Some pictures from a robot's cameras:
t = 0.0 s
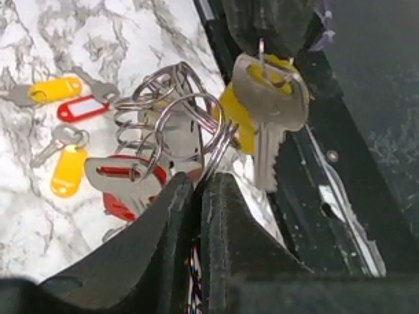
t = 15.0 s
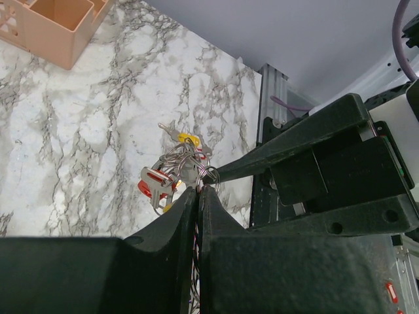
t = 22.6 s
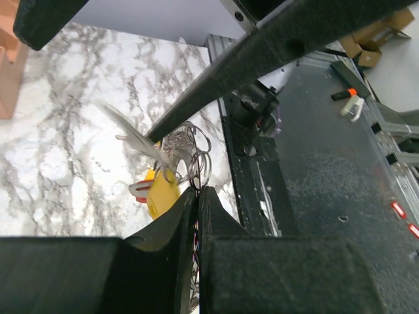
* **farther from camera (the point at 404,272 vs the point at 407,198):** point at 407,198
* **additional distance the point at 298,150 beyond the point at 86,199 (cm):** 22
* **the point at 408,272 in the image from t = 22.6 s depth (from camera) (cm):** 58
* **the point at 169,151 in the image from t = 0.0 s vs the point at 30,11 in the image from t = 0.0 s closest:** point at 169,151 in the image from t = 0.0 s
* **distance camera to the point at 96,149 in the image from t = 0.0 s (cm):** 47
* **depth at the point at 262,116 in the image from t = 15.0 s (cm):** 67
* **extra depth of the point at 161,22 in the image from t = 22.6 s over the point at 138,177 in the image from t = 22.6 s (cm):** 21
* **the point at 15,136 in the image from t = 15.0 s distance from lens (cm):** 37
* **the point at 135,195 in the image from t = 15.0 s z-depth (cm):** 42
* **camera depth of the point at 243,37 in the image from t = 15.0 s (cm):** 71
